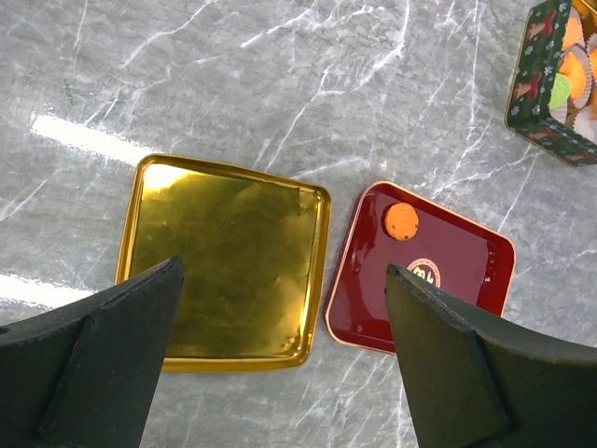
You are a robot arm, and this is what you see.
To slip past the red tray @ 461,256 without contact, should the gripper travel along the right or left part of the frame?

left

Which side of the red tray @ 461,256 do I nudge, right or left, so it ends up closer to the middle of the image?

right

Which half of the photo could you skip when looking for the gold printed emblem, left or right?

left

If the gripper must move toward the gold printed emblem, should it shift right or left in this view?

right

